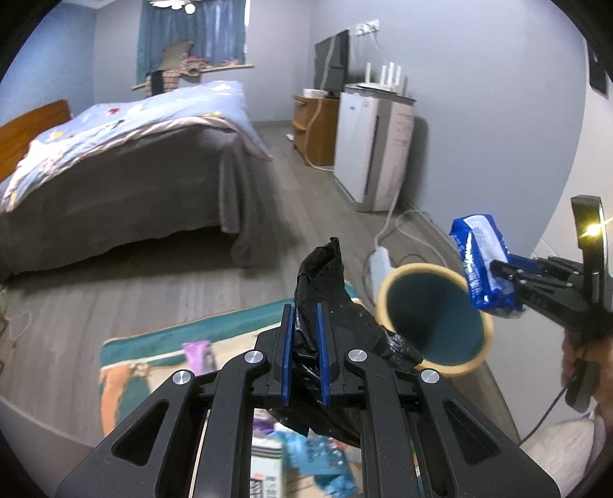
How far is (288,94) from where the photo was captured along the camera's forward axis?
2613 mm

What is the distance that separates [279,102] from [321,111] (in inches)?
69.45

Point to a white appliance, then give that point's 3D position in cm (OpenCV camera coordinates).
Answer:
[376, 153], at (30.9, -44.0, 95.3)

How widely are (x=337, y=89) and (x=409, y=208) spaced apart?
0.873m

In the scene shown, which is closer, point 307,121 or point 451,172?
point 451,172

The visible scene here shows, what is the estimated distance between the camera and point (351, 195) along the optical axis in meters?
1.186

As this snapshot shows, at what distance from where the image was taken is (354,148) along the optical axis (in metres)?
1.046

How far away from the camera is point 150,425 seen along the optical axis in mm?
43

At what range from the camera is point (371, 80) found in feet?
3.639

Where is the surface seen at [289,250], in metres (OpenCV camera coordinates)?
(-0.064, -0.007, 0.899)

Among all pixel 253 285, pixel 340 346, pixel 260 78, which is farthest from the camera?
pixel 260 78

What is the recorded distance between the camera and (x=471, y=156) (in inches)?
26.70

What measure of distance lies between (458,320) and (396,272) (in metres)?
0.210

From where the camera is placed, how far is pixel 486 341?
0.325m

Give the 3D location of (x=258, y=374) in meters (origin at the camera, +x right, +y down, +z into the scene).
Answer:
(-0.017, 0.042, 0.072)

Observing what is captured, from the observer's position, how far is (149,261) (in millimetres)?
798

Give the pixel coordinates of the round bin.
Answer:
(435, 318)

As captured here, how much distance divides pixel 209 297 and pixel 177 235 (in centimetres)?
41.4

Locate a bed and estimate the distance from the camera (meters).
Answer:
(127, 153), 0.537 meters

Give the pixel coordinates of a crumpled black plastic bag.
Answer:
[326, 279]

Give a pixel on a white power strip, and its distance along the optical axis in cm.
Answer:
[377, 264], 79.5 cm

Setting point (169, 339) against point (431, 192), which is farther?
point (431, 192)
